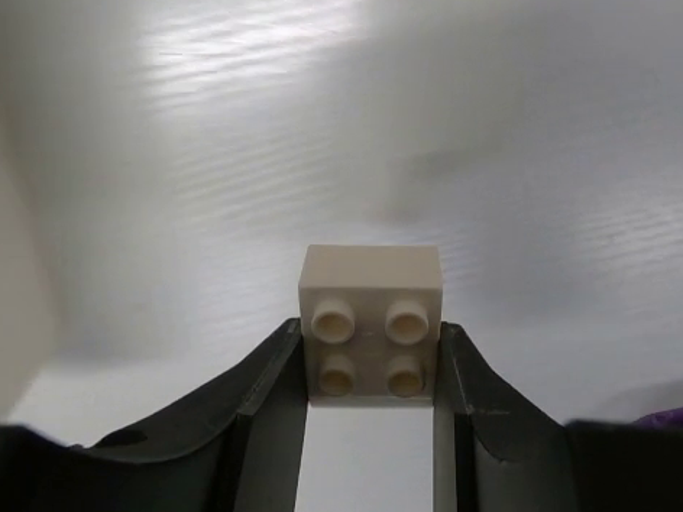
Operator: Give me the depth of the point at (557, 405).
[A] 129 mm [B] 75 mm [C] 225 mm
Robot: C
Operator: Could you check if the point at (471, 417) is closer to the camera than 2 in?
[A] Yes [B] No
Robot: B
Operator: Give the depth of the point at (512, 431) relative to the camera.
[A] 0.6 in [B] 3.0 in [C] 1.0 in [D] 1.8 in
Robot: B
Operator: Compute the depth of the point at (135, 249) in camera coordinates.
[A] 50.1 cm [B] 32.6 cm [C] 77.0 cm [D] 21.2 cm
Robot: D
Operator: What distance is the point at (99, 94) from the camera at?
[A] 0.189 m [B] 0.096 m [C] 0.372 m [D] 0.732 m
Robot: A
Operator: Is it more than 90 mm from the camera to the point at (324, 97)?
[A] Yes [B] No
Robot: A
